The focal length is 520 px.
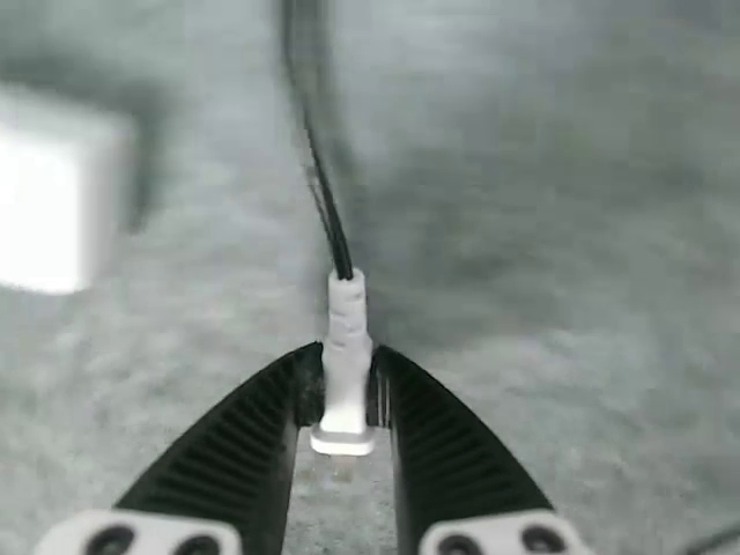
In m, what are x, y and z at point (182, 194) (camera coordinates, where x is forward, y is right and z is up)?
(0.104, -0.039, 0.017)

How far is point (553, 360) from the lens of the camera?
12.7cm

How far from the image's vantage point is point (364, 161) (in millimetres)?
99

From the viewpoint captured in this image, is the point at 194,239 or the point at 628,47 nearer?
the point at 628,47

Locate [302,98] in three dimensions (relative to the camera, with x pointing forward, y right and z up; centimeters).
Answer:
(9.2, -1.4, 3.2)

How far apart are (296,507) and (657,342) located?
0.373ft

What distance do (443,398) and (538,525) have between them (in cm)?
3.4

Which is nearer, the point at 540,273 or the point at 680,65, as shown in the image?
the point at 680,65

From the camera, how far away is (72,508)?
0.167m

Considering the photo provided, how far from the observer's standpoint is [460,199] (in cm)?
10.3

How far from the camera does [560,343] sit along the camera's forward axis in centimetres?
12.4

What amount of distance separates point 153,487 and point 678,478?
14.1 cm

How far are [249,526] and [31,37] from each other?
0.088 meters

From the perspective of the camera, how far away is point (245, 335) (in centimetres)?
12.5

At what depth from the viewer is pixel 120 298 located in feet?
0.392

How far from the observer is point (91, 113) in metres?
0.093

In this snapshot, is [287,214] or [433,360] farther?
[433,360]
